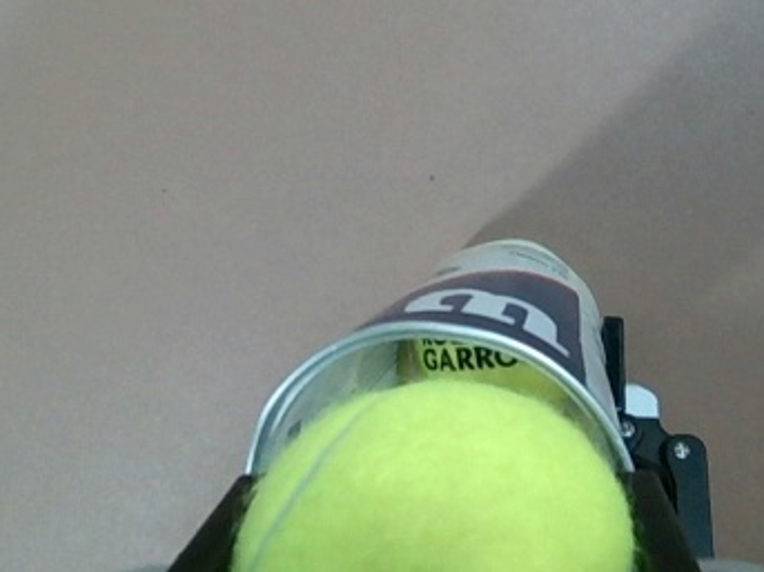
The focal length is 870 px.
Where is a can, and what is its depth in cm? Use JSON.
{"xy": [502, 299], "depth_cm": 21.1}
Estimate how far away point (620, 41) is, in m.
0.361
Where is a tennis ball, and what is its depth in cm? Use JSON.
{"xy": [437, 555], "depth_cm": 11.2}
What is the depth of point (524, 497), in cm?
11.7
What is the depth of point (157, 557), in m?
0.380
